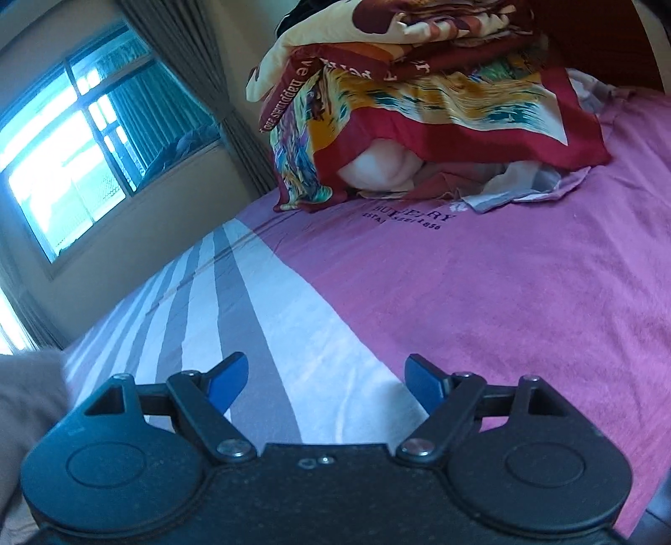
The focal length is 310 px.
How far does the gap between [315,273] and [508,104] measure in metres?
0.306

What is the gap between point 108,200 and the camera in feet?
5.541

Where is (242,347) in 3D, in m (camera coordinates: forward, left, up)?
(0.286, 0.081, -0.059)

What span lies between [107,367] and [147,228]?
4.975 ft

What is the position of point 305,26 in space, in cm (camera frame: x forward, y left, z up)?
(35.2, 3.4, 39.2)

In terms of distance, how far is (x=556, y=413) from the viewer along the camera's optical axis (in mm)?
63

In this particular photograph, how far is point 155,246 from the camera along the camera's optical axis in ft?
5.692

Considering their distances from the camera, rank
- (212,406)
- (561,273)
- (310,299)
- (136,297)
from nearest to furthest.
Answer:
1. (212,406)
2. (561,273)
3. (310,299)
4. (136,297)

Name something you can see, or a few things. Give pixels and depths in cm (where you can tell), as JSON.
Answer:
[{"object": "pants", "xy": [29, 402]}, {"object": "dark headboard", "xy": [607, 37]}, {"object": "sheet", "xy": [503, 285], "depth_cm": 17.3}]

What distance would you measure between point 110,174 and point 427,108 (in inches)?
84.85

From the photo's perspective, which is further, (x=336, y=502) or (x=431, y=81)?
(x=431, y=81)

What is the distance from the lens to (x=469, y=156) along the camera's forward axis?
0.307 m

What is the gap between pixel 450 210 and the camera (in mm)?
317

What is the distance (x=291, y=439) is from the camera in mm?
167

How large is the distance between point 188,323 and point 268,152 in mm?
1695

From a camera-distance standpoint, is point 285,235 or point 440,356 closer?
point 440,356

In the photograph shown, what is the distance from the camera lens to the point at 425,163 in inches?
15.12

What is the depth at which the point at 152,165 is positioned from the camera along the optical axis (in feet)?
6.037
